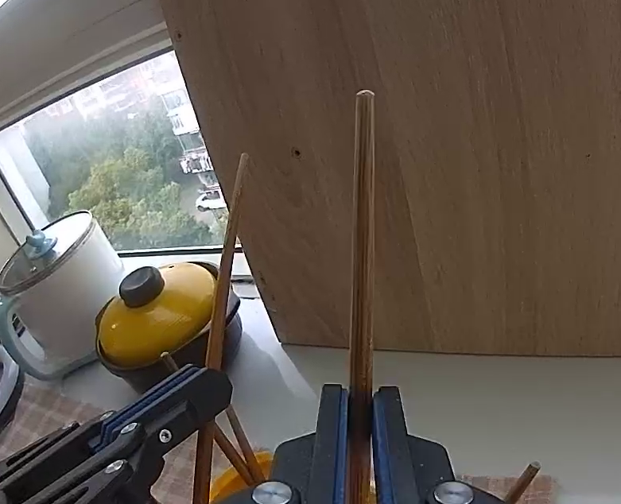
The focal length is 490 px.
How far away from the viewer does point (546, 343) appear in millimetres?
385

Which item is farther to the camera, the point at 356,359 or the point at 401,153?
the point at 401,153

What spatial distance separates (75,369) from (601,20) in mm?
693

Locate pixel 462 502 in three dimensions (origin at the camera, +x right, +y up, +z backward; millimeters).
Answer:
(26, -44, -74)

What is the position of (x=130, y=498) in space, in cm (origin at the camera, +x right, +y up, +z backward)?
(-5.6, -7.3, -12.7)

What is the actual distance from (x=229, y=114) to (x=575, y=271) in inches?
12.13

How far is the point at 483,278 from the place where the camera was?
380mm

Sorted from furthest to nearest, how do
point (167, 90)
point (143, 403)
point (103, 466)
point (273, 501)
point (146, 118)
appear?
point (146, 118) → point (167, 90) → point (143, 403) → point (103, 466) → point (273, 501)

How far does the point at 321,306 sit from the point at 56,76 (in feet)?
1.343

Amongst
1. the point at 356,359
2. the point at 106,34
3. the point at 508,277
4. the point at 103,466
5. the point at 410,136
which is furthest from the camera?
the point at 106,34

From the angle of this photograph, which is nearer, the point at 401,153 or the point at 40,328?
the point at 401,153

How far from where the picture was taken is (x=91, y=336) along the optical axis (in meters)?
0.592

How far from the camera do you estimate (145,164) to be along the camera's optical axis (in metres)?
0.641

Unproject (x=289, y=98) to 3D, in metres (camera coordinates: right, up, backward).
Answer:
(-0.017, 0.119, -0.367)

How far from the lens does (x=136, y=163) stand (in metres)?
0.645

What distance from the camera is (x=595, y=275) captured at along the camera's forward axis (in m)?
0.333

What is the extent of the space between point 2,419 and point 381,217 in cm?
57.6

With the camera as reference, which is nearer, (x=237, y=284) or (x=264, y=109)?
(x=264, y=109)

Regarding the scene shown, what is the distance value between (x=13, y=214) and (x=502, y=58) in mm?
868

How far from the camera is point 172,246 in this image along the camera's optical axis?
72.4cm

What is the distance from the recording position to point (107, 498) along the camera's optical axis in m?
0.121

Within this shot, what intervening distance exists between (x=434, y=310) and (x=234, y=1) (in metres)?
0.306

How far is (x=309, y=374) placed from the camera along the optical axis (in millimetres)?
475
